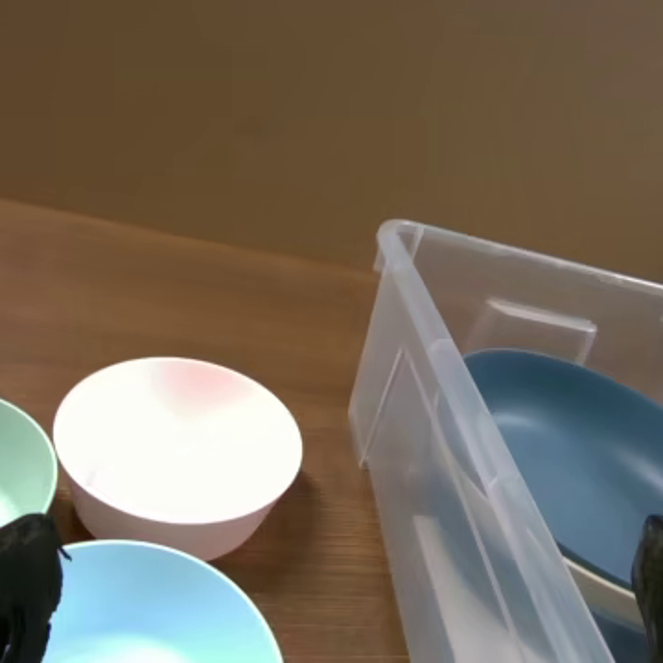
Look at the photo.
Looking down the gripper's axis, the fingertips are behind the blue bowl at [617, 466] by 25.2 centimeters.
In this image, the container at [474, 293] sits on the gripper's right.
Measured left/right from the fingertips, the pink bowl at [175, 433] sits 10.1 centimeters left.
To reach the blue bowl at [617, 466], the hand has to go right.
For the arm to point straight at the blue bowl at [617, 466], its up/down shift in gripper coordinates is 18.6 centimeters down.
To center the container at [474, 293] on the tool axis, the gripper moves 8.5 centimeters right and 8.6 centimeters down.
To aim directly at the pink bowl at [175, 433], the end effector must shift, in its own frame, down.
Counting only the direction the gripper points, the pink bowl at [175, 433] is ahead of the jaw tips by 21.2 centimeters.
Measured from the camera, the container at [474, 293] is 41.5 centimeters away.
